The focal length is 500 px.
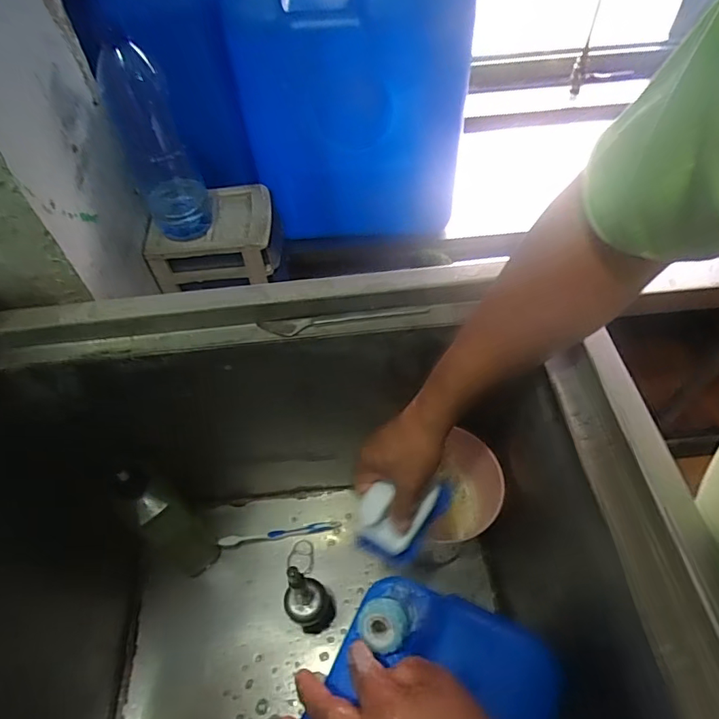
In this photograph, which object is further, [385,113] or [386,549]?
[385,113]

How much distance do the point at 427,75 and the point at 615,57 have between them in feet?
2.64

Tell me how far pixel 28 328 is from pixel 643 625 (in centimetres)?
57.5

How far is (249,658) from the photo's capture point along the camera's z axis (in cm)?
68.1

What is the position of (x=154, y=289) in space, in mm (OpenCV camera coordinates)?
(-283, -97, 685)

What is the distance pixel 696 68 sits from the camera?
0.22m

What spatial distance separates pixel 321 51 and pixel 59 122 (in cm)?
33.5

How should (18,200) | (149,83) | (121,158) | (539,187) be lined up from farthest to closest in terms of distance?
(539,187) → (121,158) → (149,83) → (18,200)

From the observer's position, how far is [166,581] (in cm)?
74.1

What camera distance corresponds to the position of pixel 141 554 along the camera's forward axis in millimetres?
737

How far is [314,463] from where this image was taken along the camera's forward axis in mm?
847

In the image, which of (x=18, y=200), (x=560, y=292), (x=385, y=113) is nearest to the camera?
(x=560, y=292)

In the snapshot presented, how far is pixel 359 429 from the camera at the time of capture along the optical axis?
2.643ft

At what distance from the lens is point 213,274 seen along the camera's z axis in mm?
717

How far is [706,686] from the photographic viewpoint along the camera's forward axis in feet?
0.99

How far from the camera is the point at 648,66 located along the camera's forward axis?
1.25 metres

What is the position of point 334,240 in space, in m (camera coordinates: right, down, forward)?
(-0.046, -0.219, 0.917)

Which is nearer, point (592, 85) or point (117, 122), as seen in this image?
point (117, 122)

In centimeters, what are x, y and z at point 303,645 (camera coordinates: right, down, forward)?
(-7.7, 39.5, 68.5)

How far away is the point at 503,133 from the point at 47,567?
1.18m

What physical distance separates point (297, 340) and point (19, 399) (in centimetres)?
30.1

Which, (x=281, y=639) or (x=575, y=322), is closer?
(x=575, y=322)

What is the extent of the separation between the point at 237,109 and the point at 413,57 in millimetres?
261
